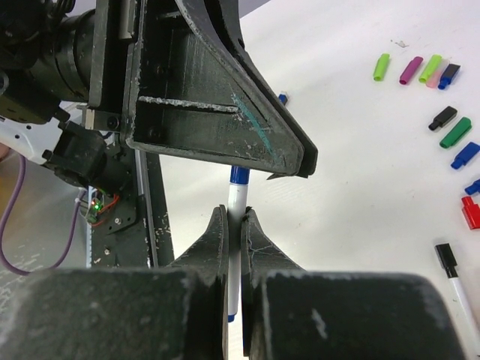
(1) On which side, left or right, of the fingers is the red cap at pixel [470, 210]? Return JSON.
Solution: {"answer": "right"}
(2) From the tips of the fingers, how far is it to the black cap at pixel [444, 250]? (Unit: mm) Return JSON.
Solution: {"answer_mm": 264}
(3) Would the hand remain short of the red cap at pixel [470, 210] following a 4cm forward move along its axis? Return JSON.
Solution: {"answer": true}
